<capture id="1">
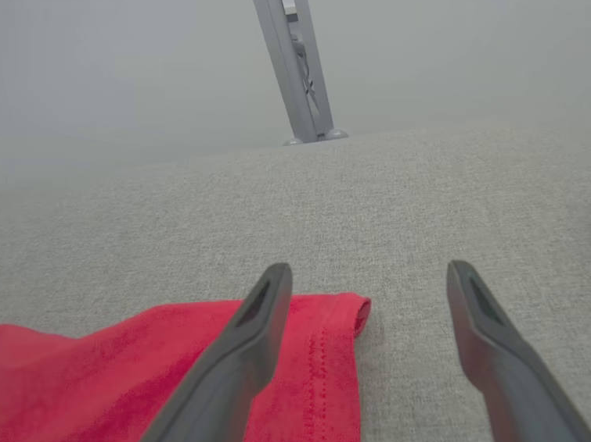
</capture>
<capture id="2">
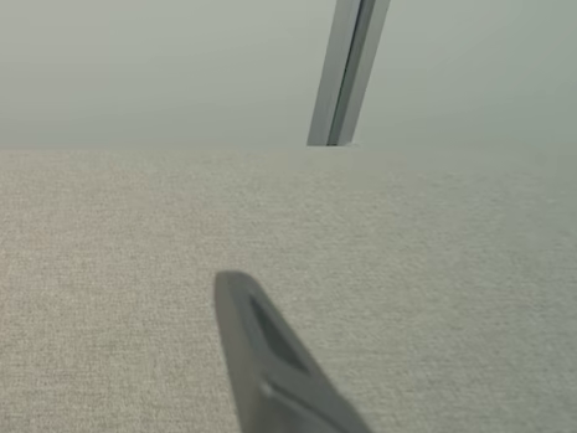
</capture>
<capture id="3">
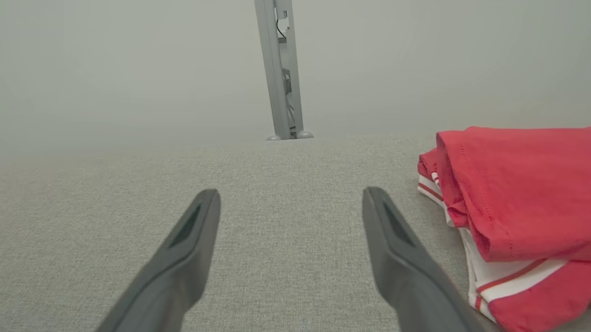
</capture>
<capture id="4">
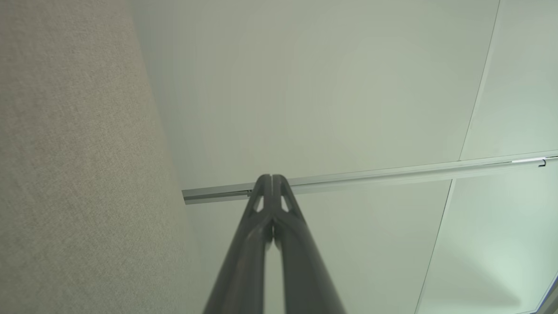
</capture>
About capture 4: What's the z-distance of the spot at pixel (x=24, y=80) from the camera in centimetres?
15

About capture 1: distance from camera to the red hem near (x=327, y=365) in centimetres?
14

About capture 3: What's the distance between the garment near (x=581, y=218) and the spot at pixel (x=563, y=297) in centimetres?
5

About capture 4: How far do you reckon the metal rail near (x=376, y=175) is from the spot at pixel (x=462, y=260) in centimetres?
66

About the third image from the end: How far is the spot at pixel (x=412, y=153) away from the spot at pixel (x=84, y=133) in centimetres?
42

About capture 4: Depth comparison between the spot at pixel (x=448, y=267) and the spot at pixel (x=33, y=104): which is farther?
spot at pixel (x=448, y=267)

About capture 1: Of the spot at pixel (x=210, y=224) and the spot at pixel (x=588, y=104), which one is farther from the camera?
spot at pixel (x=588, y=104)

